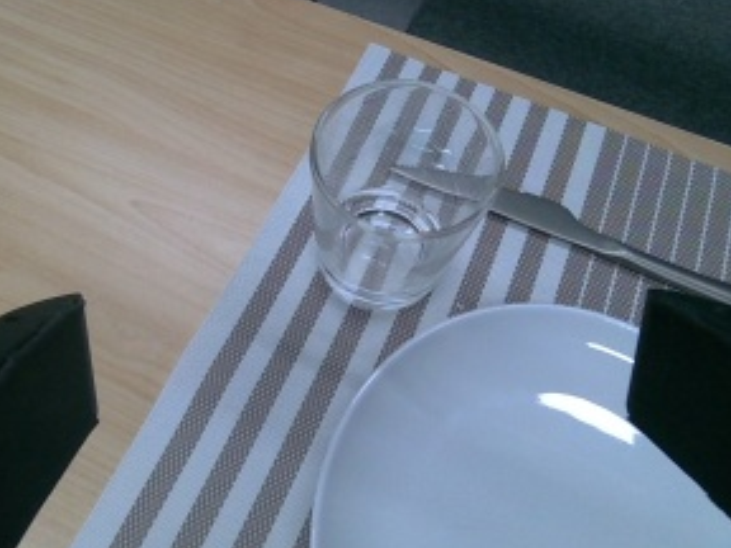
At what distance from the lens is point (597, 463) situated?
0.821 feet

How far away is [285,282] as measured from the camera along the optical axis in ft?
0.899

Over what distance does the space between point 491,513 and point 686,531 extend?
81 millimetres

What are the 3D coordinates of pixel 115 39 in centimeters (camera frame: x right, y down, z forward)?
(-15.8, -14.8, 33.2)

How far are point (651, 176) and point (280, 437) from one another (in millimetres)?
248

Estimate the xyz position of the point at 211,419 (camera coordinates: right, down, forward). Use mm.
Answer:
(-69, 66, 242)

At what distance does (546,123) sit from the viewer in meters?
0.333

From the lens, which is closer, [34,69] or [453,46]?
[34,69]

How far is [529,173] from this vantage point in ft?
1.039

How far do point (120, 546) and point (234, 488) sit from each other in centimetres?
5.1

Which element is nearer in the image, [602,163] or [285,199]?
[285,199]

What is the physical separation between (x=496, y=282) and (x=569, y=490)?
99mm

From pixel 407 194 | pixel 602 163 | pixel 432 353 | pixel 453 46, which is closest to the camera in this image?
pixel 432 353

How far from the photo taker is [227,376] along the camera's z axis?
0.251 meters

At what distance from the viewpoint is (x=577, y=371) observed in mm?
261

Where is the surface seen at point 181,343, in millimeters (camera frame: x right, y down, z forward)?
(-88, 33, 256)

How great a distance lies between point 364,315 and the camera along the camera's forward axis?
10.68 inches

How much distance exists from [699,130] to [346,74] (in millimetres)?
1176

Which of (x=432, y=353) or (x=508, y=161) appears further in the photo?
(x=508, y=161)

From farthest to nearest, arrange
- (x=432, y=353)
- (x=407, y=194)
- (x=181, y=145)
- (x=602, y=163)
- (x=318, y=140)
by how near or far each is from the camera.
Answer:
(x=602, y=163) > (x=181, y=145) > (x=407, y=194) > (x=432, y=353) > (x=318, y=140)

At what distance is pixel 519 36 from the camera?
131.2cm

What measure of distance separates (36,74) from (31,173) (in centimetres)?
7.3

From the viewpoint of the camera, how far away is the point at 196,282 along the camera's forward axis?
0.885 ft
